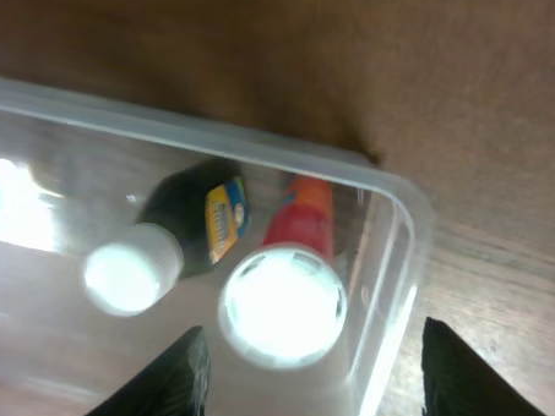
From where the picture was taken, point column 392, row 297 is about 10.2 inches away.
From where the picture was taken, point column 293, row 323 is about 4.4 inches away.
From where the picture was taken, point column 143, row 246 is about 5.8 inches away.
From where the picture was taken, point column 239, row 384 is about 11.9 inches away.
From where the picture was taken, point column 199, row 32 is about 9.1 inches away.
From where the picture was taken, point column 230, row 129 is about 9.6 inches away.
